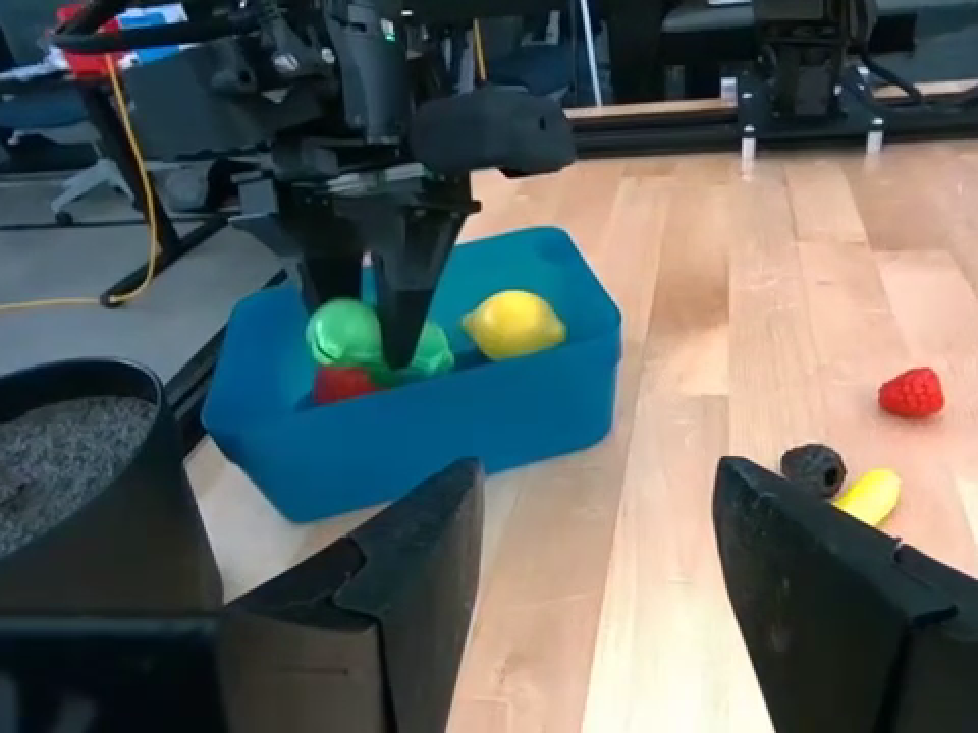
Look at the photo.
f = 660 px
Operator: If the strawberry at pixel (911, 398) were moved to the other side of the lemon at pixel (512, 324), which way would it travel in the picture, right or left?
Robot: left
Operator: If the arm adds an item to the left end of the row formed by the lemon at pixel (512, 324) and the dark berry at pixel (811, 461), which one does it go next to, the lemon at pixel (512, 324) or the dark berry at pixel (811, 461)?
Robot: the lemon
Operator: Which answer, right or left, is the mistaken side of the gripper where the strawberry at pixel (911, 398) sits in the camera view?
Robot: left
